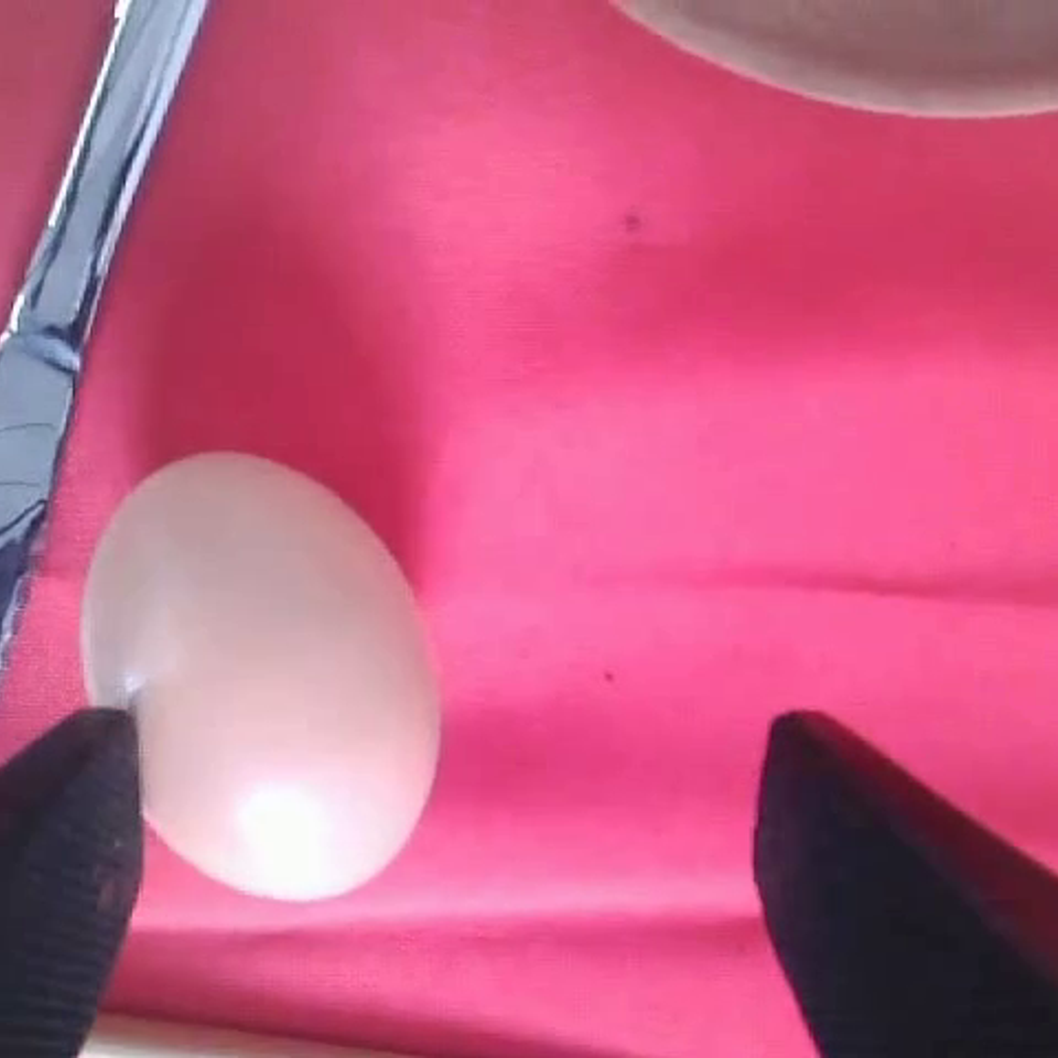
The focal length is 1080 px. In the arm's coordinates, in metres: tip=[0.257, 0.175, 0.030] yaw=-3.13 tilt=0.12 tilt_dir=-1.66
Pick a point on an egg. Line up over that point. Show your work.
Egg: at (261, 675)
Spot straight below the gripper: (452, 698)
Gap right in the image ≈ -0.023 m
Gap up in the image ≈ 0.008 m
Image right, in the arm's axes = (cos(yaw), sin(yaw)) = (cos(-3.13), sin(-3.13)) = (-1.000, -0.012)
Image up, in the arm's axes = (-sin(yaw), cos(yaw)) = (0.012, -1.000)
Move = gap right * image right + gap up * image up = -0.023 * (-1.000, -0.012) + 0.008 * (0.012, -1.000) = (0.023, -0.008) m
New position = tip + move = (0.257, 0.175) + (0.023, -0.008) = (0.280, 0.167) m
Length of the move = sqrt(0.023^2 + (-0.008)^2) = 0.024 m
Lined up to begin with (within 0.02 m)? 0.024 >= 0.02, so no
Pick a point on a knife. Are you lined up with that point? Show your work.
Knife: at (9, 463)
Spot straight below the gripper: (452, 698)
Gap right in the image ≈ -0.062 m
Gap up in the image ≈ 0.026 m
Image right, in the arm's axes = (cos(yaw), sin(yaw)) = (cos(-3.13), sin(-3.13)) = (-1.000, -0.012)
Image up, in the arm's axes = (-sin(yaw), cos(yaw)) = (0.012, -1.000)
Move = gap right * image right + gap up * image up = -0.062 * (-1.000, -0.012) + 0.026 * (0.012, -1.000) = (0.062, -0.025) m
New position = tip + move = (0.257, 0.175) + (0.062, -0.025) = (0.319, 0.150) m
Length of the move = sqrt(0.062^2 + (-0.025)^2) = 0.067 m
Lined up (within 0.02 m)? 0.067 >= 0.02, so no
